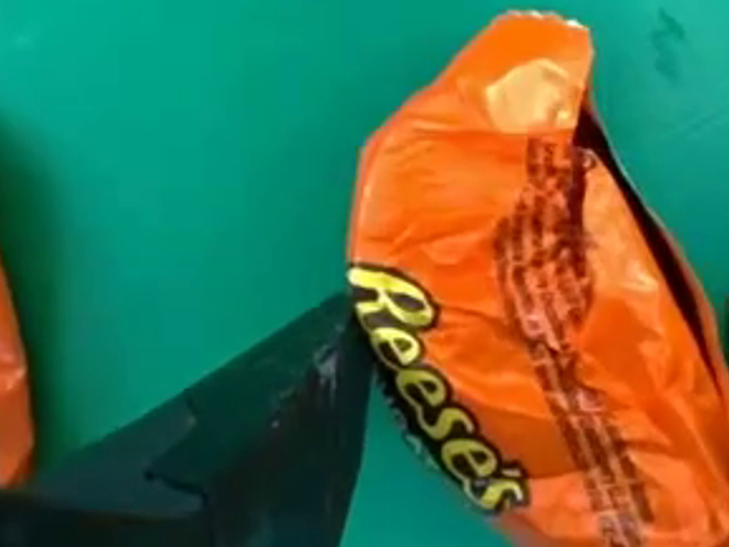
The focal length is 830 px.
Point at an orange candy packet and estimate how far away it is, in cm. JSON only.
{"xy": [528, 298], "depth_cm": 8.7}
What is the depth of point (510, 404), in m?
0.09
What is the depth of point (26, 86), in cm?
10.6
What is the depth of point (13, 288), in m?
0.11
